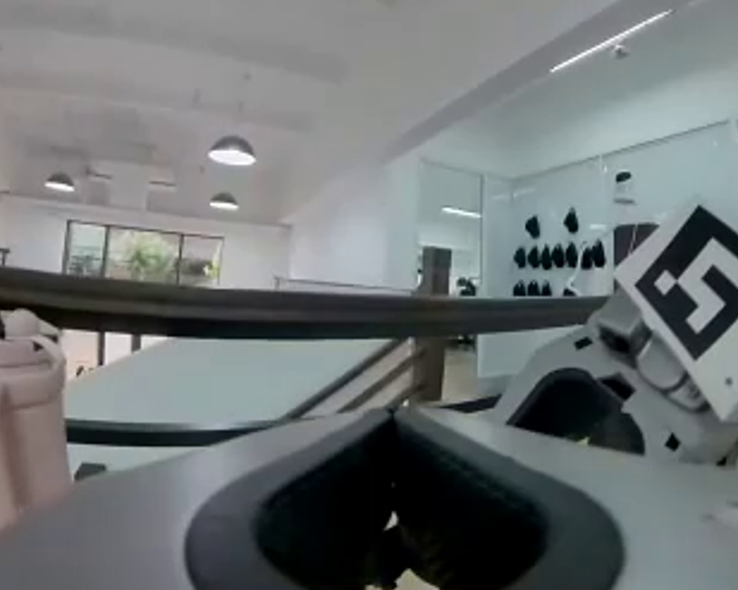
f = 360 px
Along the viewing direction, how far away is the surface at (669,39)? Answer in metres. 2.05 m
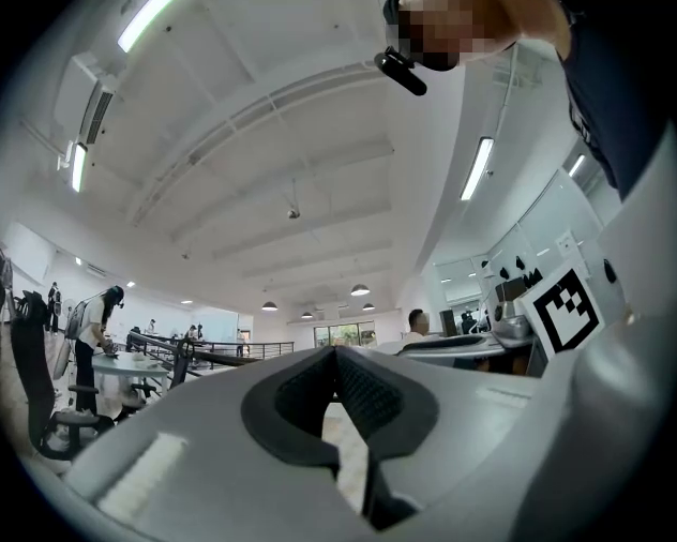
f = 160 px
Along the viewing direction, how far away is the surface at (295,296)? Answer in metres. 6.22 m
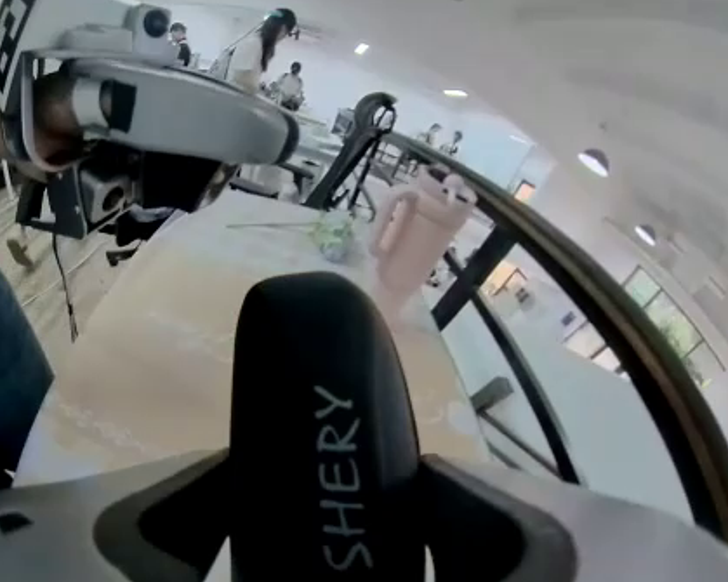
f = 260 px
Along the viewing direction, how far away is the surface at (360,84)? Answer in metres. 4.20 m
